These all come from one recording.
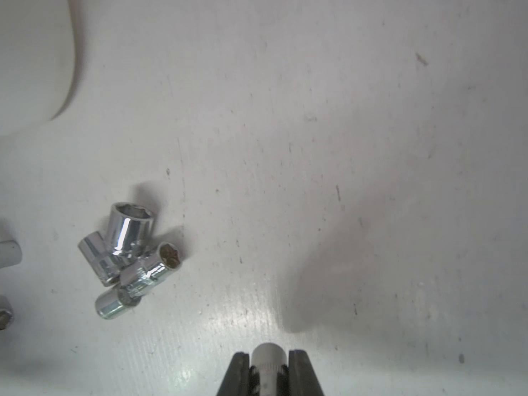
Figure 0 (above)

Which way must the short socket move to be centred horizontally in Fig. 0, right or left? right
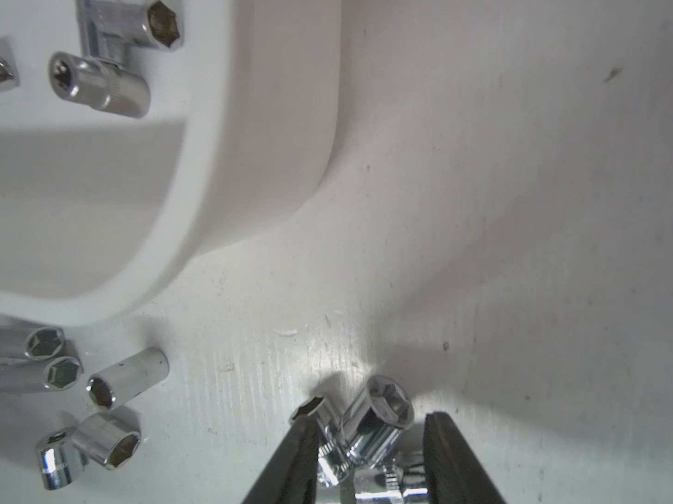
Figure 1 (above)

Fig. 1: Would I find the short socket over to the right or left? left
